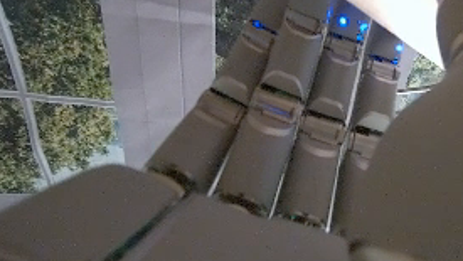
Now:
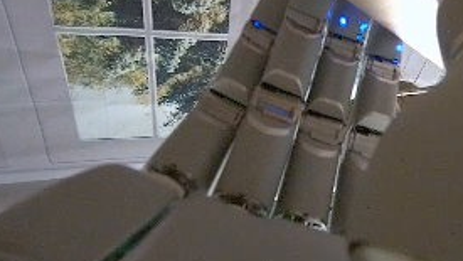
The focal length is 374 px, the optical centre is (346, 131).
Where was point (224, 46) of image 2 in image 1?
hidden
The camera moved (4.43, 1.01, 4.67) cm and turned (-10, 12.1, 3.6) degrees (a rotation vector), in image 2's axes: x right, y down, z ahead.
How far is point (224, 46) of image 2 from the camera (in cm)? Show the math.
Same point in image 1: hidden, so can't triangulate
Depth ≈ 63.5 cm
